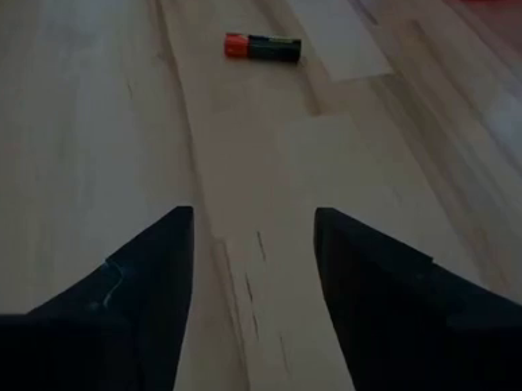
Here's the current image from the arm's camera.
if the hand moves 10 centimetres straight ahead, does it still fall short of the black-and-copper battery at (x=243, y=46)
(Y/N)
Y
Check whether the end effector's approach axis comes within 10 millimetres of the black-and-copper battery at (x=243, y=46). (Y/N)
N
